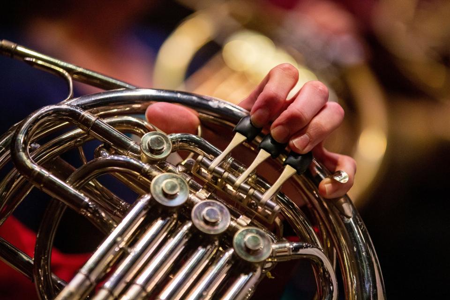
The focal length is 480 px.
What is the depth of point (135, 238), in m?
0.353
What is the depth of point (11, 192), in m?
0.415
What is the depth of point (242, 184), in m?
0.387
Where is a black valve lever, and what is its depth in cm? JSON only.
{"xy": [237, 139], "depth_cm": 40.2}
